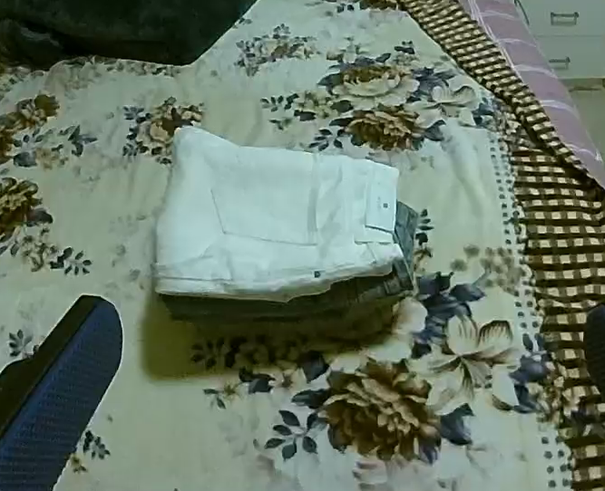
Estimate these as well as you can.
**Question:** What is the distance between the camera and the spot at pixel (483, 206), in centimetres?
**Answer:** roughly 86.7cm

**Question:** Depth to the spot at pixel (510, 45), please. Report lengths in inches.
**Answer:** roughly 47.1in

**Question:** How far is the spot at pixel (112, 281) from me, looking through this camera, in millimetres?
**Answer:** roughly 855mm

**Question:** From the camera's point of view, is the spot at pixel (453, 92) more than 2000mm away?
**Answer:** nope

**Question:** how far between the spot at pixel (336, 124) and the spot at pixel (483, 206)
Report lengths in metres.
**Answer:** roughly 0.352m

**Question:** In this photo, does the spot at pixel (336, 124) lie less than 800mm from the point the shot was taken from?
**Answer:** nope

